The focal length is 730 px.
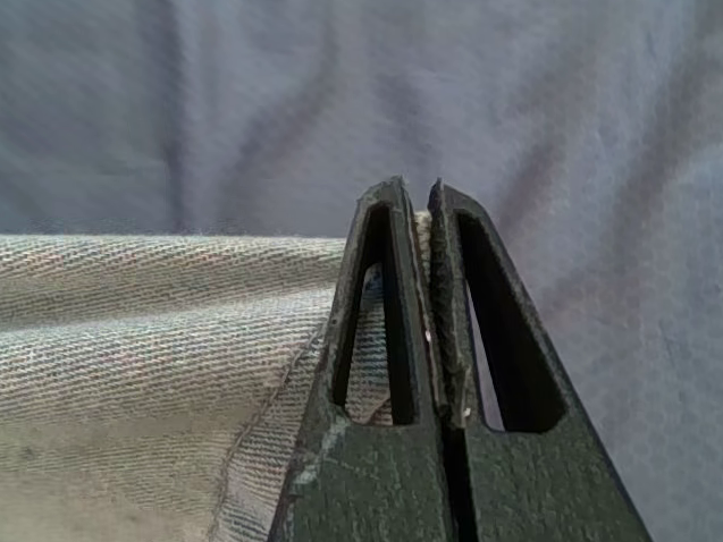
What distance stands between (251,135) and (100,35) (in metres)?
0.117

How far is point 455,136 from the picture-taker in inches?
13.66

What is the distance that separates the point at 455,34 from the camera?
366mm

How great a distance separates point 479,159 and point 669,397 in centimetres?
13.2

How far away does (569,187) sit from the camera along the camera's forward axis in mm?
331

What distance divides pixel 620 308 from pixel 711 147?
8.9 centimetres

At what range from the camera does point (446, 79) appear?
35.8 cm

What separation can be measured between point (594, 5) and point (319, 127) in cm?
15.2

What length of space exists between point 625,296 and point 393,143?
0.127 meters

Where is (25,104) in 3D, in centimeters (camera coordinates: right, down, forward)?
(-18.3, -9.1, 39.1)

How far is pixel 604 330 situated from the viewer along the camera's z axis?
0.310m

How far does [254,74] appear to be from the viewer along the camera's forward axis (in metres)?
0.374

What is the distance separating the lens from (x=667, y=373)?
302 mm

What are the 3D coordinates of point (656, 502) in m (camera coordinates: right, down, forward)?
(0.115, 0.090, 0.289)

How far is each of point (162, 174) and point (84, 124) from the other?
0.191 ft

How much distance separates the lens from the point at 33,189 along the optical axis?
37.3 centimetres

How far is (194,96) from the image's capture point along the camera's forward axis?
37.5 centimetres

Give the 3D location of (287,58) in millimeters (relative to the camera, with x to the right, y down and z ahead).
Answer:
(-38, -112, 375)
